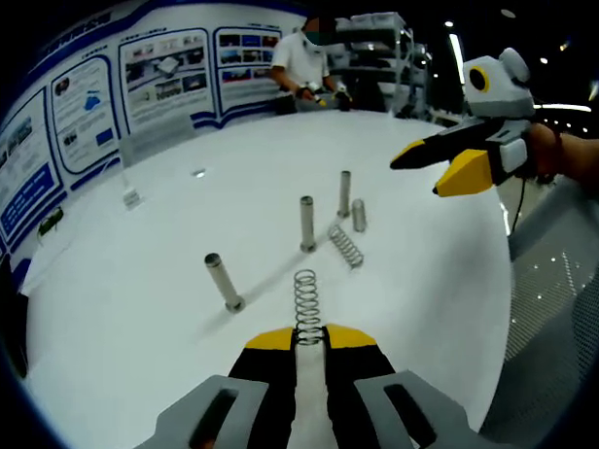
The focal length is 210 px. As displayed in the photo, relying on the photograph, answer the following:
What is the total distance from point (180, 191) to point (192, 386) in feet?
1.174

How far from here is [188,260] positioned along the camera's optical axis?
20.8 cm

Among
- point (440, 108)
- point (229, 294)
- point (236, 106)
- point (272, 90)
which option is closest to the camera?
point (229, 294)

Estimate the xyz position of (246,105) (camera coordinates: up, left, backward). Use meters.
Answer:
(1.429, 0.638, -2.120)

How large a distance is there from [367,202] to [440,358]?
0.737 ft

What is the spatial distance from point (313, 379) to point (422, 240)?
192 mm

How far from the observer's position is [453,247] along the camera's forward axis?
199mm

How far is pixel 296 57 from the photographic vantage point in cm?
111.9

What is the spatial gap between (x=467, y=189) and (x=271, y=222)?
0.704ft

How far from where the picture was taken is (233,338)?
138 millimetres

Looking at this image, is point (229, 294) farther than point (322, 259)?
No

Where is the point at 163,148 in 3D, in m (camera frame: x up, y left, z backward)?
(0.391, 0.687, -0.829)

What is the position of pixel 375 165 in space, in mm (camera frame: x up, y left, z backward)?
(126, -161, -405)

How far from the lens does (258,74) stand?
1992 millimetres

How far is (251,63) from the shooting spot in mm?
1846

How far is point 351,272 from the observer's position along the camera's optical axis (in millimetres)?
186

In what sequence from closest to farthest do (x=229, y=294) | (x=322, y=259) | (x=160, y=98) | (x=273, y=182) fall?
(x=229, y=294)
(x=322, y=259)
(x=273, y=182)
(x=160, y=98)

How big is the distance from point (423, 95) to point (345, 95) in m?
2.600

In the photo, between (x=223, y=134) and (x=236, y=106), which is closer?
(x=223, y=134)

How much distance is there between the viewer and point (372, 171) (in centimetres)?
37.9

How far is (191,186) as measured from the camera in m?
0.377

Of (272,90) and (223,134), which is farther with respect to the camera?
(272,90)

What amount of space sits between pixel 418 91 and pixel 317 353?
4132mm
